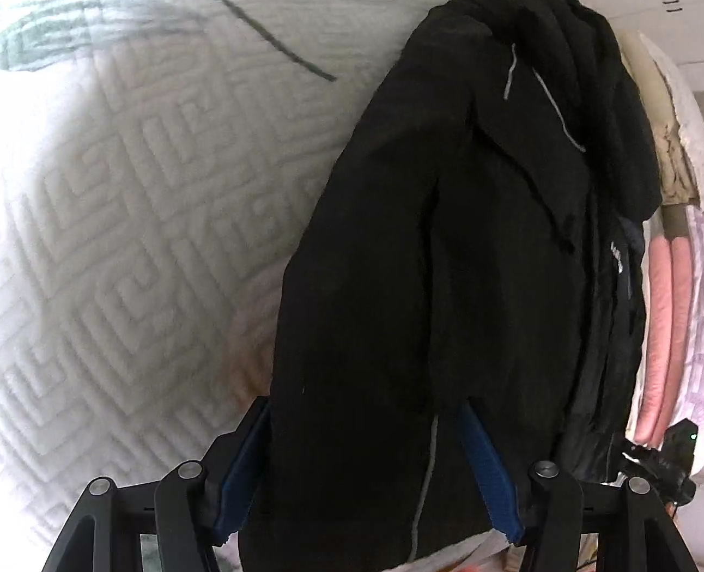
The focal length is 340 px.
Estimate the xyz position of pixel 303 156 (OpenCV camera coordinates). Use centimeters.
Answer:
(-2.8, -7.4, 18.1)

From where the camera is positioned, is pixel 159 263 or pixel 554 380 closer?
pixel 159 263

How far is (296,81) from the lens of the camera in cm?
17.9

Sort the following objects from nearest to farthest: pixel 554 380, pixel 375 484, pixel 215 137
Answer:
pixel 375 484
pixel 215 137
pixel 554 380

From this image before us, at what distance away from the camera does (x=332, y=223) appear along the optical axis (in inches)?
5.28

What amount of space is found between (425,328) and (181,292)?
0.371 ft

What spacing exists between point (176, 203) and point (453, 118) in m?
0.148

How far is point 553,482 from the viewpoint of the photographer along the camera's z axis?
0.195ft

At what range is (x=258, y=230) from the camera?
0.166m

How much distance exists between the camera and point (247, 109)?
0.163 m

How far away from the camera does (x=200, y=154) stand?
0.149 metres

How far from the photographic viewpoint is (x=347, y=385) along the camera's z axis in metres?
0.120

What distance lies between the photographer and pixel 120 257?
127 mm

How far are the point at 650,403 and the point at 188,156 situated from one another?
99.4 cm

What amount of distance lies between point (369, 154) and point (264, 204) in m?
0.061

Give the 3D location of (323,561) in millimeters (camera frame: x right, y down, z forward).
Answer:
(-14, 110, 102)

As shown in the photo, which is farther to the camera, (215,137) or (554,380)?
(554,380)

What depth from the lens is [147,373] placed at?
0.132 metres

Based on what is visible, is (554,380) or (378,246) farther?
(554,380)

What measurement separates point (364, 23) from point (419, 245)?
208mm

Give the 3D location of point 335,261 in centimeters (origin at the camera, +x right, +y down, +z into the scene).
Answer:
(-0.6, -0.9, 12.8)

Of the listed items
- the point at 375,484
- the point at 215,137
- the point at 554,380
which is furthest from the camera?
the point at 554,380

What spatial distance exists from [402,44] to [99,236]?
0.262 metres
